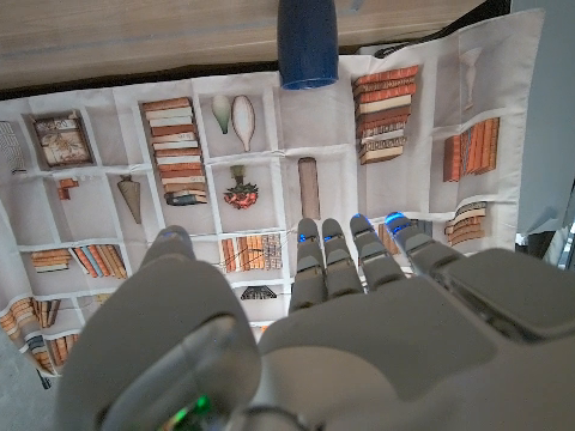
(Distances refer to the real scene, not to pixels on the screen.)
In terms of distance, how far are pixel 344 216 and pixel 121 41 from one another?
0.60 m

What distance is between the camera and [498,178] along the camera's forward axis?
28.91 inches

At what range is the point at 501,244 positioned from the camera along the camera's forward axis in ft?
2.52

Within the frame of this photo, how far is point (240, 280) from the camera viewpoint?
82.1cm

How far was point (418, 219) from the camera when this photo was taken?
0.75 m

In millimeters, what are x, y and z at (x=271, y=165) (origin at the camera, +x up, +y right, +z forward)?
(124, -46, 732)

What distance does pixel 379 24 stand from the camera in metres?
0.52

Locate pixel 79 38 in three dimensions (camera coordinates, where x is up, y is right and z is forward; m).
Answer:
(0.266, -0.342, 0.432)

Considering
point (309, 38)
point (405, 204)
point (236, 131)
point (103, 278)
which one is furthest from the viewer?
point (103, 278)

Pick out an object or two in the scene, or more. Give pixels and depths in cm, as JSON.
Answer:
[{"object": "printed bookshelf backdrop", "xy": [252, 157], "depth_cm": 72.0}, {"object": "cup", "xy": [309, 44], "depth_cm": 34.3}]

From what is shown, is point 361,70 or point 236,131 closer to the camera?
point 361,70

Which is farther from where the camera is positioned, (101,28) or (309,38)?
(101,28)

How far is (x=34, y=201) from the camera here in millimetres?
754

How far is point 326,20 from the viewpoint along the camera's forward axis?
1.133 feet

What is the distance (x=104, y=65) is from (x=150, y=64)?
9.3 cm

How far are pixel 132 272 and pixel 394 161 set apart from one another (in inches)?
33.18

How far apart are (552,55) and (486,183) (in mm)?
1102

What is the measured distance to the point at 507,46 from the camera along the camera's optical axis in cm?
64.0
